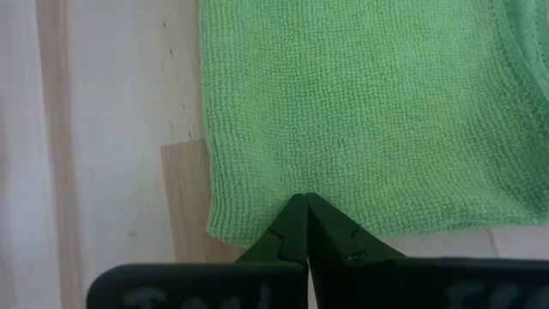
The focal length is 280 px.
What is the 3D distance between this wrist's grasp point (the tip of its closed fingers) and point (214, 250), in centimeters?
3.9

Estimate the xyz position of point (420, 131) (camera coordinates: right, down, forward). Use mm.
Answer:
(62, -10, 118)

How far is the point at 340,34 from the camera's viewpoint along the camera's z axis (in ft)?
0.400

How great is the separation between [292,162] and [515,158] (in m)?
0.095

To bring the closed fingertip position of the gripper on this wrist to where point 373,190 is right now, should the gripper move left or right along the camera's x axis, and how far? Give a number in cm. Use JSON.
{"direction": "right", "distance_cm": 2.9}

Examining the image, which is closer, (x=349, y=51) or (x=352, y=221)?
(x=352, y=221)

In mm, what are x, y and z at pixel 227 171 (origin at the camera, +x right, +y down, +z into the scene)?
(-18, 6, 107)

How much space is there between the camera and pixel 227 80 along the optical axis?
0.113m

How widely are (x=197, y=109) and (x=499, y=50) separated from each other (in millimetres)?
137

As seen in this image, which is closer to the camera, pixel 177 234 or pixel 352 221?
pixel 352 221

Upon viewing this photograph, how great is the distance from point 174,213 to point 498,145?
139mm

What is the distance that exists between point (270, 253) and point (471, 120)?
112mm

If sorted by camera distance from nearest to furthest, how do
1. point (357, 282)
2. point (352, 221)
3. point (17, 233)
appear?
point (357, 282), point (352, 221), point (17, 233)

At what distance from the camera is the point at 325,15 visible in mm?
123

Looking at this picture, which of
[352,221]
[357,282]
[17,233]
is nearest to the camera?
[357,282]

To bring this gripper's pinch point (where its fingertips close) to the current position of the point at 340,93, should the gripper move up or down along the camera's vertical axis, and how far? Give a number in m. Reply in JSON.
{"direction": "up", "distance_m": 0.045}

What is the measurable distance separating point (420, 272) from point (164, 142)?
0.103m

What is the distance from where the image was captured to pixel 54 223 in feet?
0.348

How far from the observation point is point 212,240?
110 mm

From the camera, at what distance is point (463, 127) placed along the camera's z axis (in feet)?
0.396

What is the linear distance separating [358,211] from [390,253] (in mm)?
49

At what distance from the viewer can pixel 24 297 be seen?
0.333 ft

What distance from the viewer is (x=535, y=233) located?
4.59 inches

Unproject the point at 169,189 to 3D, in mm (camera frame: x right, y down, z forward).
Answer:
(-42, 13, 111)

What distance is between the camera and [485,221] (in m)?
0.111

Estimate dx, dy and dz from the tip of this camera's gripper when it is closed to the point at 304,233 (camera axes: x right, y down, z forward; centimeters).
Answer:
(-0.3, 0.1, -3.7)

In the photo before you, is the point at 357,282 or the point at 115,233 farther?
the point at 115,233
